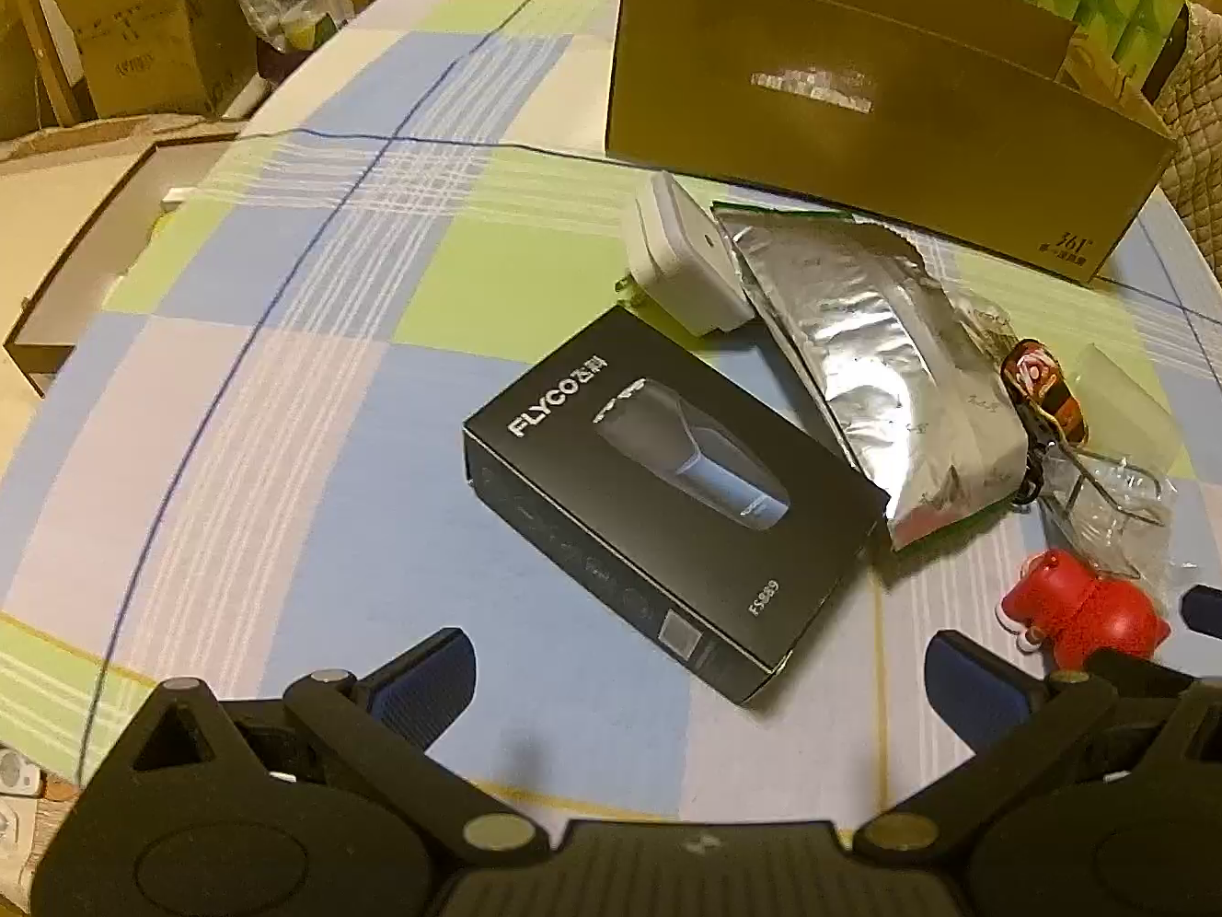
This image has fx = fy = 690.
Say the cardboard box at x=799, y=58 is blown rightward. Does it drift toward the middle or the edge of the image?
the edge

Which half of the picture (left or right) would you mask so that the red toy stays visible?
left

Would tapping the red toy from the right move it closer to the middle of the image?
yes

